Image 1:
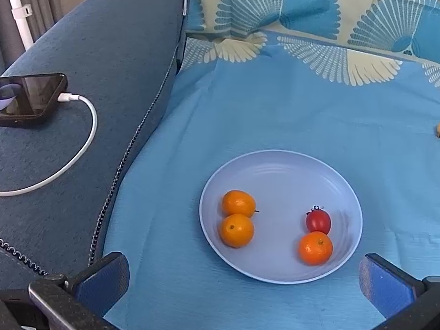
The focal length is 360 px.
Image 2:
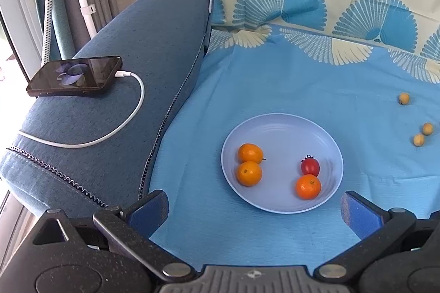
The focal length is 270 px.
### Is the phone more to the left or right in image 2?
left

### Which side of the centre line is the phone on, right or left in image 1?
left

